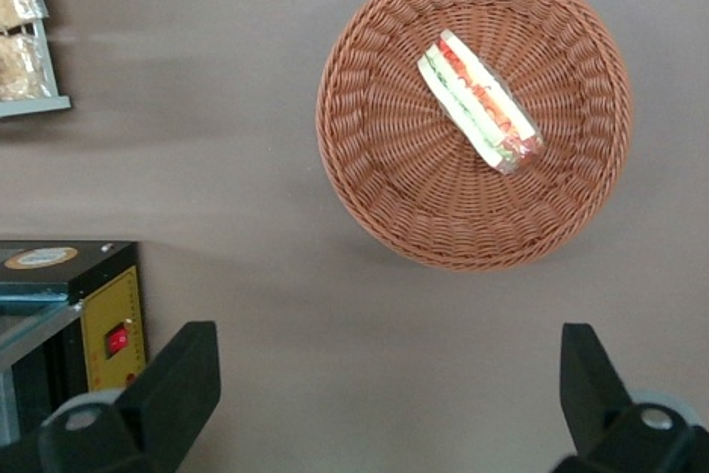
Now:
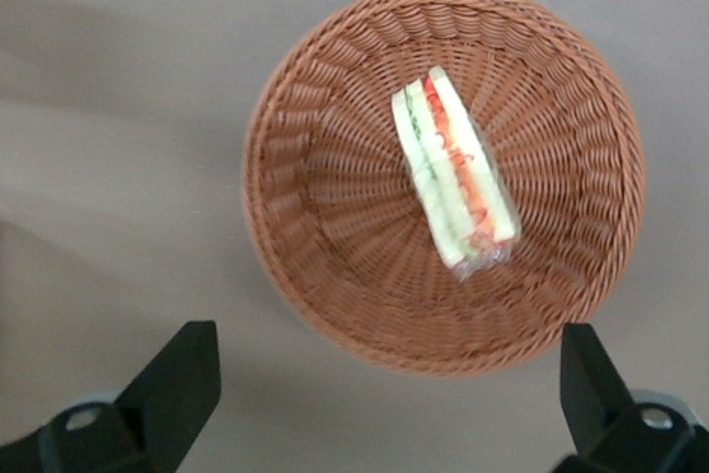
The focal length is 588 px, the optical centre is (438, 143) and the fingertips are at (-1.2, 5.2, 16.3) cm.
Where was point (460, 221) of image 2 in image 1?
[493, 134]
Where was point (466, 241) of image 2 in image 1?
[501, 145]
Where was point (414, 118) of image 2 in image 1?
[439, 73]
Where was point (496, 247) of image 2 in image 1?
[524, 143]
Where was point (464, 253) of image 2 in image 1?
[502, 155]
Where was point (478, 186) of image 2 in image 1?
[500, 106]
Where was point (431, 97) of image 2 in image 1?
[447, 54]
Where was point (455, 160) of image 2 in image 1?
[478, 93]
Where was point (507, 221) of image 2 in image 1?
[528, 125]
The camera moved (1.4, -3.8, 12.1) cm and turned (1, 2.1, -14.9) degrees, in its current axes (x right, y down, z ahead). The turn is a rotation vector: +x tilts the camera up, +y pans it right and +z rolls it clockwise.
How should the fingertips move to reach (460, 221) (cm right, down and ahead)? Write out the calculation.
In image 1: (493, 134)
Lens distortion: small
Without the rotation = (493, 134) rotated by (-1, -2.1, 14.9) degrees = (471, 156)
Disparity in y = 156 − 221 = -65 px
Pixels from centre = 156 − 143 = 13 px
Depth = (focal length × move down − pixels from centre × move ahead) ÷ disparity = (588 × (-3.8) − 13 × 12.1) ÷ (-65) = (-2234.4 − 157.3) ÷ (-65) = -2391.7 ÷ (-65) = 36.8 cm
Right of the camera = (x − centre x) × depth ÷ focal length = (460 − 438) × 36.8 ÷ 588 = 1.4 cm
Down from the camera = (y − centre y) × depth ÷ focal length = (221 − 143) × 36.8 ÷ 588 = 4.9 cm
Offset = (right, down, depth) − fingertips = (1.4, 4.9, 36.8) − (-1.2, 5.2, 16.3) = (2.6, -0.3, 20.5) cm
Between the fingers? no
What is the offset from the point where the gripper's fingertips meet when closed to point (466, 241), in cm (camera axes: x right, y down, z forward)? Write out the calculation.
In image 1: (501, 145)
Lens distortion: small
Without the rotation = (501, 145) rotated by (-1, -2.1, 14.9) degrees = (476, 168)
Disparity in y = 168 − 241 = -73 px
Pixels from centre = 168 − 143 = 25 px
Depth = (focal length × move down − pixels from centre × move ahead) ÷ disparity = (588 × (-3.8) − 25 × 12.1) ÷ (-73) = (-2234.4 − 302.5) ÷ (-73) = -2536.9 ÷ (-73) = 34.8 cm
Right of the camera = (x − centre x) × depth ÷ focal length = (466 − 438) × 34.8 ÷ 588 = 1.7 cm
Down from the camera = (y − centre y) × depth ÷ focal length = (241 − 143) × 34.8 ÷ 588 = 5.8 cm
Offset = (right, down, depth) − fingertips = (1.7, 5.8, 34.8) − (-1.2, 5.2, 16.3) = (2.9, 0.6, 18.5) cm
Between the fingers? no
